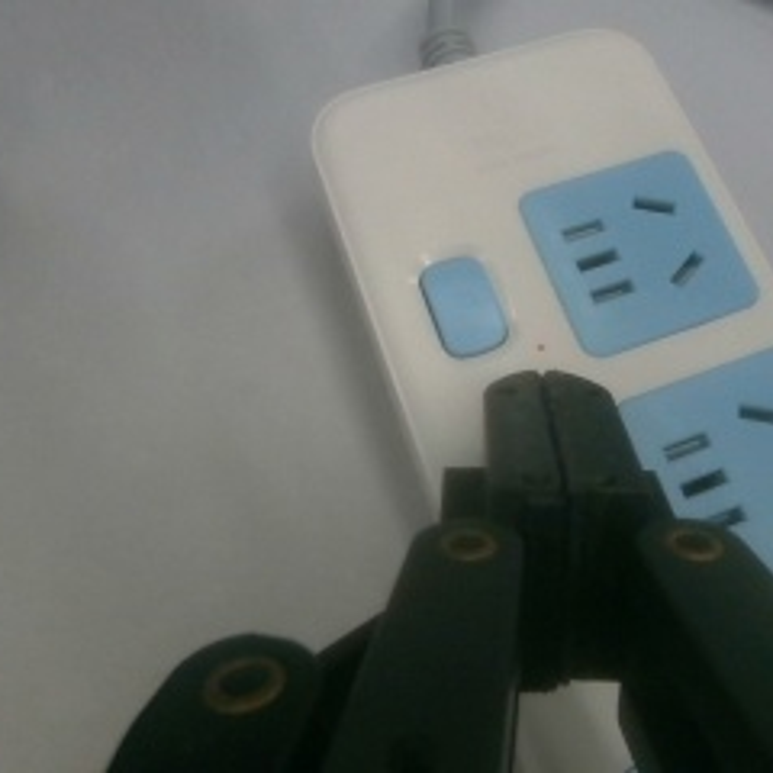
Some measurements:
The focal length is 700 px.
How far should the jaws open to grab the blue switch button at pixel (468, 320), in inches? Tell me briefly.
Something like 0.5 inches.

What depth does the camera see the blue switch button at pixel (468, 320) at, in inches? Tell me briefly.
About 4.6 inches.

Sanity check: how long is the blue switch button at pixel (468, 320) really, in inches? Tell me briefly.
Roughly 0.7 inches at its longest.

